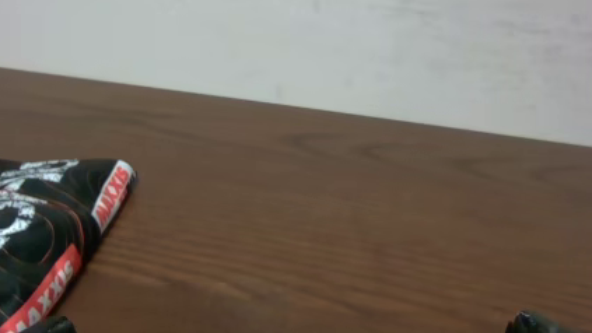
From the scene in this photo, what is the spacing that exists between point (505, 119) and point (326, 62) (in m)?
0.248

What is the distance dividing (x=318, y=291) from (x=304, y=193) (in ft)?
0.417

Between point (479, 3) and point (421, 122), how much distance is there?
0.160 meters

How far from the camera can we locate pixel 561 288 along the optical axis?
0.363m

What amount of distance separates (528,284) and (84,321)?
0.332 metres

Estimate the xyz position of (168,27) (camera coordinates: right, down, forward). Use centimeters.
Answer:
(-16.3, -17.8, 58.4)

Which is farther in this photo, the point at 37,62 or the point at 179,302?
the point at 37,62

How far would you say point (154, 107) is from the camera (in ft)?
1.890

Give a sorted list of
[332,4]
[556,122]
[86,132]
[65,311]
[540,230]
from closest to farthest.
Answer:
[65,311] → [540,230] → [86,132] → [332,4] → [556,122]

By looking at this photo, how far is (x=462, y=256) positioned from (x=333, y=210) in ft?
0.389

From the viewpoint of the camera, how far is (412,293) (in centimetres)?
34.2

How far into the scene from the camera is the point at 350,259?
0.367m

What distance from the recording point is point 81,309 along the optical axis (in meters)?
0.294

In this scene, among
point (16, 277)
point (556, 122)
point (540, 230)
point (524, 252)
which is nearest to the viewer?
point (16, 277)

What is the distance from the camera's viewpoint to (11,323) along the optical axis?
250mm

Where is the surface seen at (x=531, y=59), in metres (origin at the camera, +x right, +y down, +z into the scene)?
(0.288, -0.131, 0.557)

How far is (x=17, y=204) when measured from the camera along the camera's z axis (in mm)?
303

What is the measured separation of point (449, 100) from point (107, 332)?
1.589 feet

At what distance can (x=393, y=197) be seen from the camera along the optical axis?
453mm

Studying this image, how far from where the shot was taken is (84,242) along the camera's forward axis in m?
0.318

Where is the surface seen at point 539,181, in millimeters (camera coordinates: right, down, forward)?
(277, 17, 516)

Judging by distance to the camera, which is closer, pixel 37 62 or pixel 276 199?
pixel 276 199

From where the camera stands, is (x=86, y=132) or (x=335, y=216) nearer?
(x=335, y=216)
